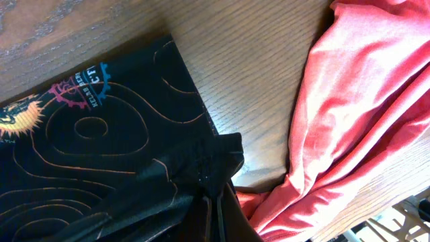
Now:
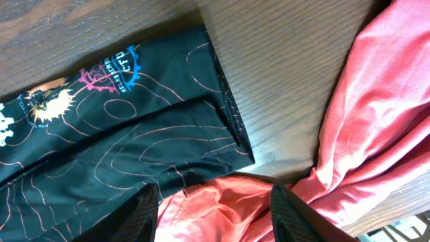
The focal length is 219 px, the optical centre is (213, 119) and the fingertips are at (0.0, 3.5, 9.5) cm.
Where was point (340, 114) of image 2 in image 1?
[304, 122]
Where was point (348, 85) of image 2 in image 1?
[307, 95]
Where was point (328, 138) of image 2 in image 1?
[295, 146]
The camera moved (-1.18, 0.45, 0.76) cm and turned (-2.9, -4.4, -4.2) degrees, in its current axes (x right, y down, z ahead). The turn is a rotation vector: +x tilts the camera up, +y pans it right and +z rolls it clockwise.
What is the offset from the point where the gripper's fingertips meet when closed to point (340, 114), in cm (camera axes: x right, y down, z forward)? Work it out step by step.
Same point in image 1: (304, 122)
Lens distortion: small
Without the rotation = (304, 122) rotated by (2.9, 4.4, 4.2) degrees = (324, 118)
Disparity in x = 324 - 340 = -16 px
Pixels from centre = 324 - 213 = 111 px
Depth = (focal length · move right - pixels from centre · move ahead) / disparity = (219 · (-1.18) - 111 · 0.76) / (-16) = (-258.42 - 84.36) / (-16) = -342.78 / (-16) = 21.4 cm
Right of the camera ≈ 12.6 cm
Down from the camera ≈ -0.5 cm
From the fingertips = (right, down, depth) - fingertips = (12.6, -0.5, 21.4) - (0.0, 3.5, 9.5) = (12.6, -4.0, 11.9) cm
Would closing now pinch that exact spot? no
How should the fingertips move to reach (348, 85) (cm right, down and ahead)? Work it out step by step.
Same point in image 1: (307, 95)
Lens distortion: small
Without the rotation = (307, 95) rotated by (2.9, 4.4, 4.2) degrees = (330, 91)
Disparity in x = 330 - 348 = -18 px
Pixels from centre = 330 - 213 = 117 px
Depth = (focal length · move right - pixels from centre · move ahead) / disparity = (219 · (-1.18) - 117 · 0.76) / (-18) = (-258.42 - 88.92) / (-18) = -347.34 / (-18) = 19.3 cm
Right of the camera ≈ 12.1 cm
Down from the camera ≈ -3.1 cm
From the fingertips = (right, down, depth) - fingertips = (12.1, -3.1, 19.3) - (0.0, 3.5, 9.5) = (12.1, -6.6, 9.8) cm
Would closing now pinch that exact spot? no
